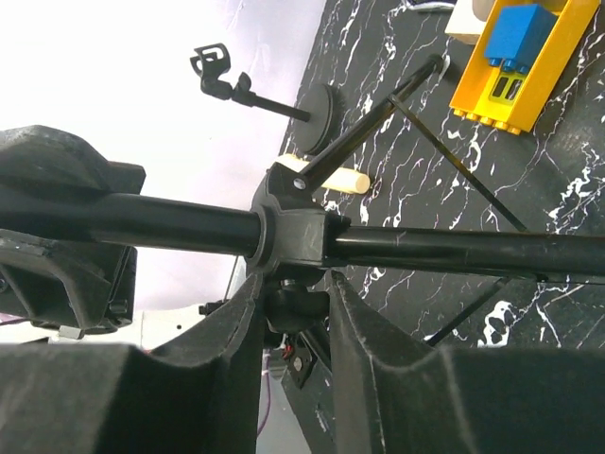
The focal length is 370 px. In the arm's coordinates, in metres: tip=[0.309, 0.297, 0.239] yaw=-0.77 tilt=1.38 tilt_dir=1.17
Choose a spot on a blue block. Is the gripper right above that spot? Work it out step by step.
Blue block: at (522, 30)
Spot straight below the gripper: (299, 280)
Error right in the picture: about 0.016 m
Error up in the picture: about 0.202 m
Picture right, in the arm's axes = (cos(yaw), sin(yaw)) = (cos(-0.77), sin(-0.77)) = (0.718, -0.696)
Picture up, in the arm's axes = (-sin(yaw), cos(yaw)) = (0.696, 0.718)
Move = error right * picture right + error up * picture up = 0.016 * (0.718, -0.696) + 0.202 * (0.696, 0.718) = (0.152, 0.134) m
New position = tip + move = (0.309, 0.297) + (0.152, 0.134) = (0.461, 0.431) m
Distance to move = sqrt(0.152^2 + 0.134^2) = 0.203 m
Lined up (within 0.02 m)? 0.203 >= 0.02, so no
